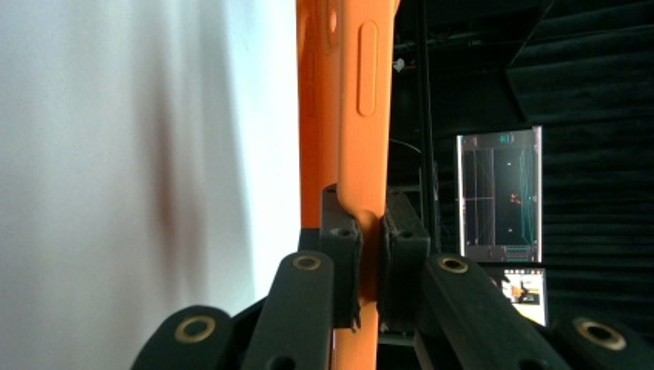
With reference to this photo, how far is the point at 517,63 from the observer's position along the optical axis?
155.1cm

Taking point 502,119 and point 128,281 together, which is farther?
point 502,119

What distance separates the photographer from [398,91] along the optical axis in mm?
1529

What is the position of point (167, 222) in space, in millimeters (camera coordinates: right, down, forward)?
(-67, 16, 139)

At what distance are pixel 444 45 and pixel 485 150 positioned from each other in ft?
1.678

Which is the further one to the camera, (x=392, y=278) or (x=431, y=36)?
(x=431, y=36)

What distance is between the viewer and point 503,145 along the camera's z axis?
130.2 centimetres

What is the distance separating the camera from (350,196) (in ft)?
0.267

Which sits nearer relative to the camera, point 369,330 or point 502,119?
point 369,330

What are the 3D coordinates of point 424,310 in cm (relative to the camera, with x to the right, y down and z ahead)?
(2.1, 2.7, 7.2)

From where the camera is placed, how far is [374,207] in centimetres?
8.2

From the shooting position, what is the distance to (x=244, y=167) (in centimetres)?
19.5

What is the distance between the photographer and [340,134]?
0.079 m

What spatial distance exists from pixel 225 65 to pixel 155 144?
69mm

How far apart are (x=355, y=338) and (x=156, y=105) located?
11.6 cm

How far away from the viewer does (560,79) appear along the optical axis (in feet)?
4.975

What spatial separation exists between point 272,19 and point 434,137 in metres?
1.237
